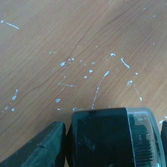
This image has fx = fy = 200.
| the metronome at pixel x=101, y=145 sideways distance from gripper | Left: 0.2 inches. |
